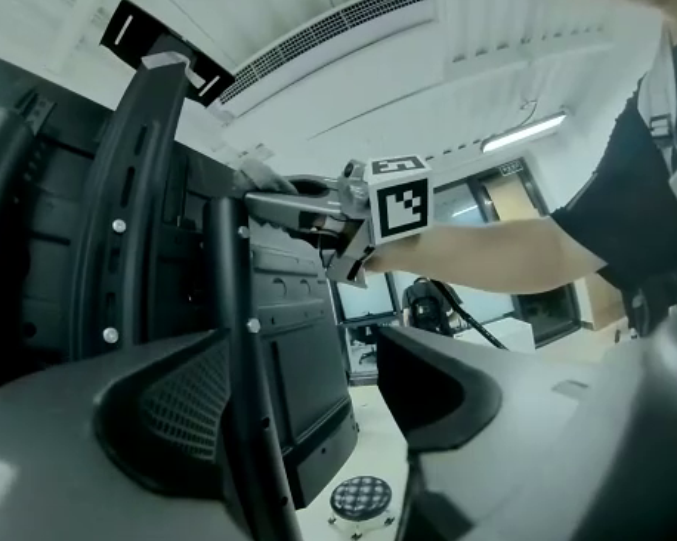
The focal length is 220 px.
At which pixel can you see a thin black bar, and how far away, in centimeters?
(235, 336), 18.9 centimeters

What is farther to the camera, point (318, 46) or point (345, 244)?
point (318, 46)

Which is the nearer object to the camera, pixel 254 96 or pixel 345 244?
pixel 345 244

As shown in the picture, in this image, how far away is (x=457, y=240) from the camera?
0.25 meters

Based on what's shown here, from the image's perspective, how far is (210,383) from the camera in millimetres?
76

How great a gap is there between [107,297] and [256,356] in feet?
0.45

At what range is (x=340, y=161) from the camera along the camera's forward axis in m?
2.54

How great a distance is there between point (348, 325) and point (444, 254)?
357.5 cm

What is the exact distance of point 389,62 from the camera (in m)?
0.99

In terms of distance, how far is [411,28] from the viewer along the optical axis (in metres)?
0.77

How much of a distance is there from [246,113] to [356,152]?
1.56 metres

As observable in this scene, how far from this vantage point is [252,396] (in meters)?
0.18

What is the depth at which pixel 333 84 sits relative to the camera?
109.5 cm

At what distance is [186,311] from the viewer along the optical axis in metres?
0.19

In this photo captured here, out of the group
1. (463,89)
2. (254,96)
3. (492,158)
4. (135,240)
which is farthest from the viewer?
(492,158)

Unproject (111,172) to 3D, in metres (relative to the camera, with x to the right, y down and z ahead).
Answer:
(-0.201, -0.078, 0.125)

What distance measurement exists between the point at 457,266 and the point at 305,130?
1636 mm

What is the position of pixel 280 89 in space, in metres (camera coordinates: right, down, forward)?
(-0.336, -1.099, 1.046)
